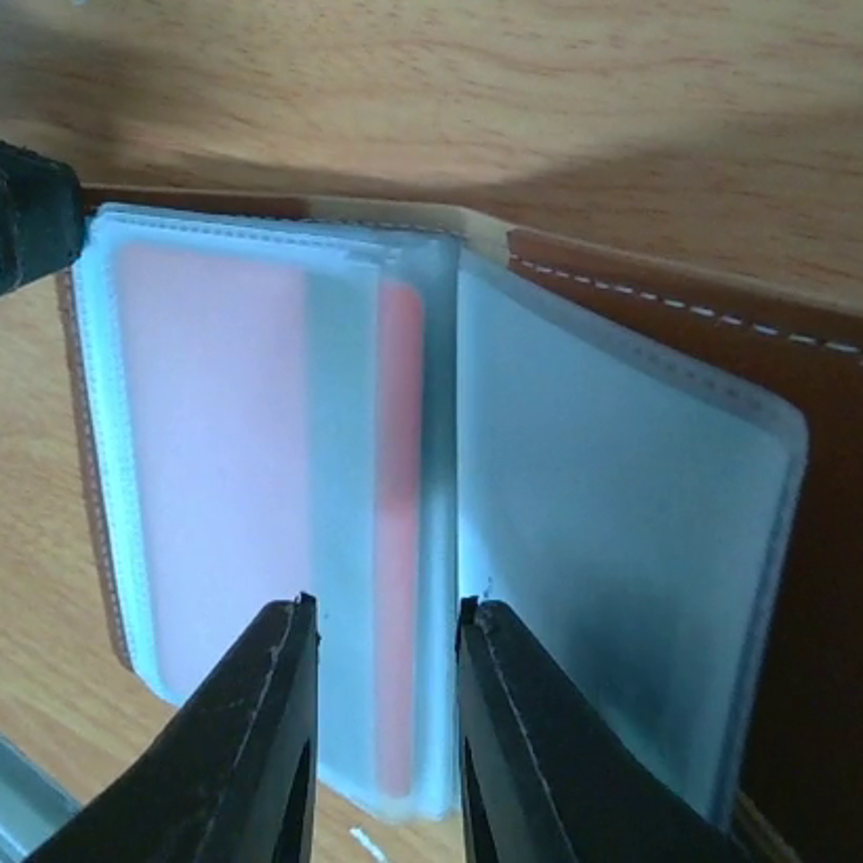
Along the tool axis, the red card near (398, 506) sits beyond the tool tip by 2.2 cm.
